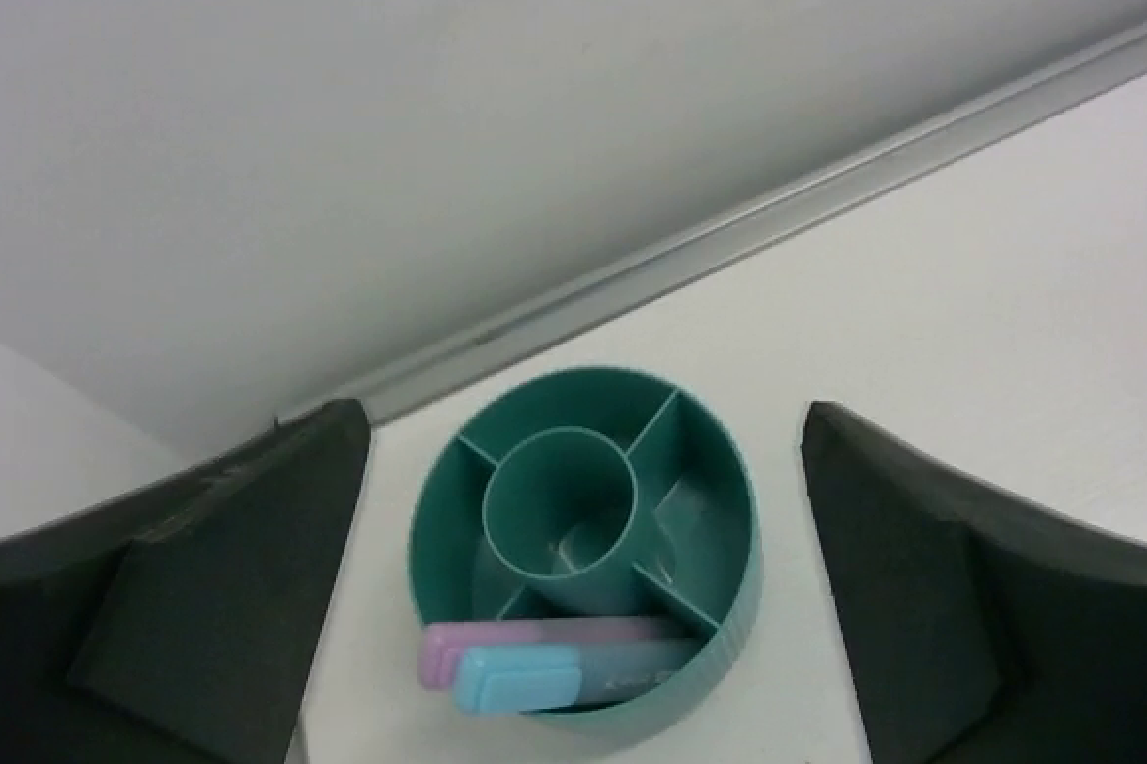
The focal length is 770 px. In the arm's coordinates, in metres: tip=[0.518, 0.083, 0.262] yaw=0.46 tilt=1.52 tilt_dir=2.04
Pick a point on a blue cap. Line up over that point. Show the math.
Blue cap: at (508, 678)
Where the gripper would land: (706, 658)
Error right in the picture ≈ -0.062 m
Error up in the picture ≈ -0.016 m
Picture right, in the arm's axes = (cos(yaw), sin(yaw)) = (cos(0.46), sin(0.46)) = (0.896, 0.444)
Picture up, in the arm's axes = (-sin(yaw), cos(yaw)) = (-0.444, 0.896)
Move = error right × picture right + error up × picture up = -0.062 × (0.896, 0.444) + (-0.016) × (-0.444, 0.896) = (-0.048, -0.042) m
New position = tip + move = (0.518, 0.083) + (-0.048, -0.042) = (0.470, 0.041) m
Distance to move = √((-0.048)² + (-0.042)²) = 0.064 m
Already lined up (within 0.02 m)? 0.064 ≥ 0.02, so no
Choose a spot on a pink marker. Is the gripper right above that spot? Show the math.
Pink marker: at (445, 642)
Where the gripper would land: (706, 658)
Error right in the picture ≈ -0.086 m
Error up in the picture ≈ -0.003 m
Picture right, in the arm's axes = (cos(yaw), sin(yaw)) = (cos(0.46), sin(0.46)) = (0.896, 0.444)
Picture up, in the arm's axes = (-sin(yaw), cos(yaw)) = (-0.444, 0.896)
Move = error right × picture right + error up × picture up = -0.086 × (0.896, 0.444) + (-0.003) × (-0.444, 0.896) = (-0.076, -0.041) m
New position = tip + move = (0.518, 0.083) + (-0.076, -0.041) = (0.442, 0.042) m
Distance to move = √((-0.076)² + (-0.041)²) = 0.086 m
Lined up (within 0.02 m)? 0.086 ≥ 0.02, so no
